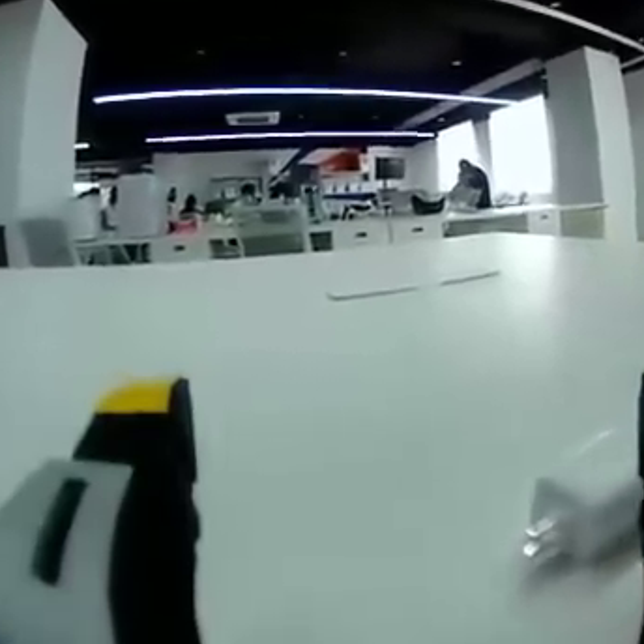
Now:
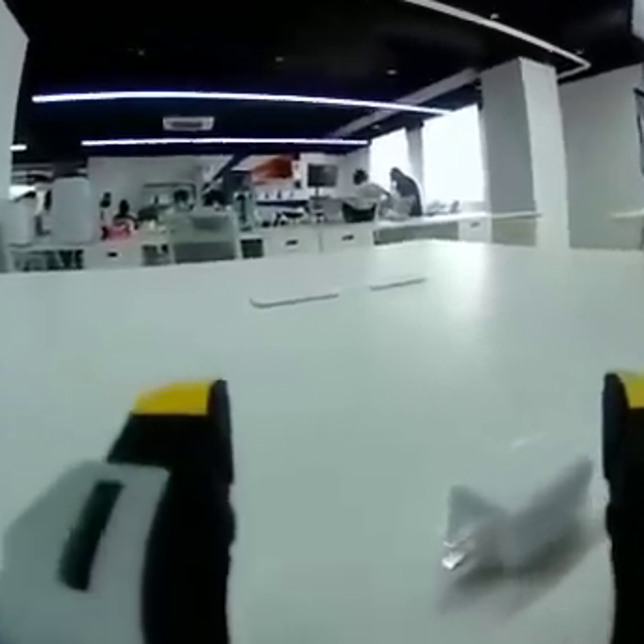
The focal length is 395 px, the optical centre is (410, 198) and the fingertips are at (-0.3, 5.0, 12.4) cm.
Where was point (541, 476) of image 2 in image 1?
[615, 469]
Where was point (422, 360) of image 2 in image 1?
[494, 354]
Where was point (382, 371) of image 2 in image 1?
[455, 365]
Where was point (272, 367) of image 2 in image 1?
[331, 361]
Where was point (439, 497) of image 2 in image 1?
[515, 489]
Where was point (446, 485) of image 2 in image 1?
[527, 477]
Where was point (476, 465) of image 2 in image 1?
[551, 458]
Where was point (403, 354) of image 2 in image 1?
[475, 348]
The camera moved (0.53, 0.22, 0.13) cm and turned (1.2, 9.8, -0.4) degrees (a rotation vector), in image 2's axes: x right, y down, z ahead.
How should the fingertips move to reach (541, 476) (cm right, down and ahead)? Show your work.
Match in image 1: (615, 469)
Lens distortion: too large to triangulate
Depth ≈ 11.3 cm
Right of the camera ≈ 4.8 cm
Down from the camera ≈ 10.3 cm
From the fingertips = (right, down, depth) - fingertips = (4.8, 10.3, 11.3) - (-0.3, 5.0, 12.4) = (5.1, 5.3, -1.1) cm
Between the fingers? no
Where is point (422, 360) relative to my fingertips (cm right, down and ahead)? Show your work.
Match in image 1: (494, 354)
Lens distortion: too large to triangulate
Depth ≈ 32.4 cm
Right of the camera ≈ 1.0 cm
Down from the camera ≈ 14.1 cm
From the fingertips = (right, down, depth) - fingertips = (1.0, 14.1, 32.4) - (-0.3, 5.0, 12.4) = (1.3, 9.1, 20.0) cm
Between the fingers? no
